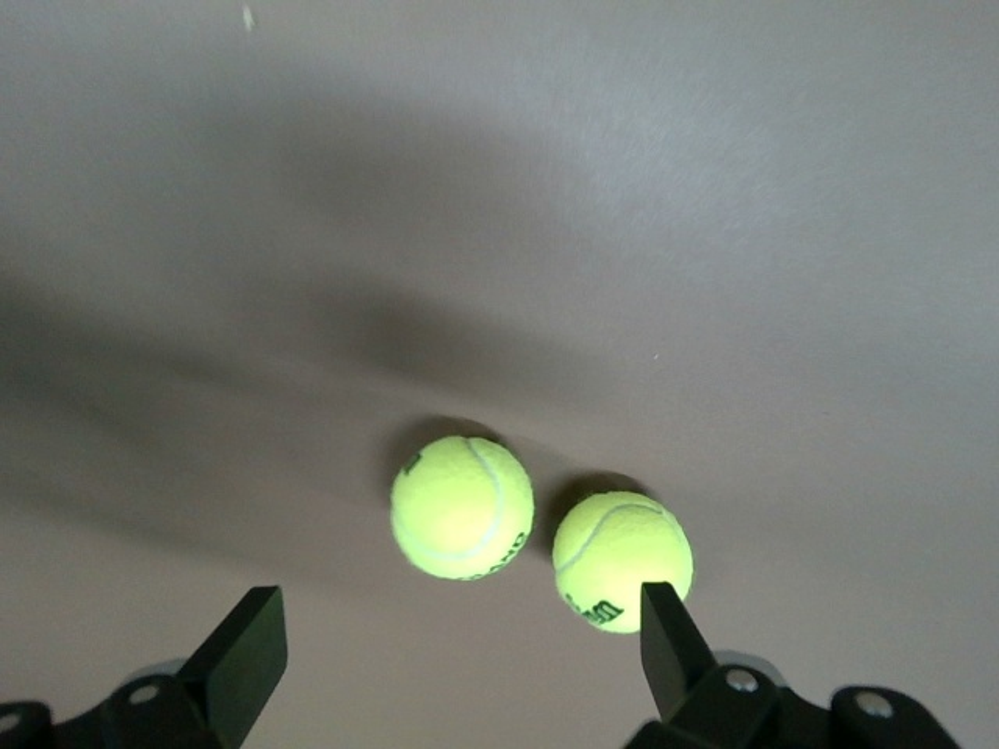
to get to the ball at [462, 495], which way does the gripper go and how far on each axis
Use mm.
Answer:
left by 5 mm, up by 1 mm and forward by 88 mm
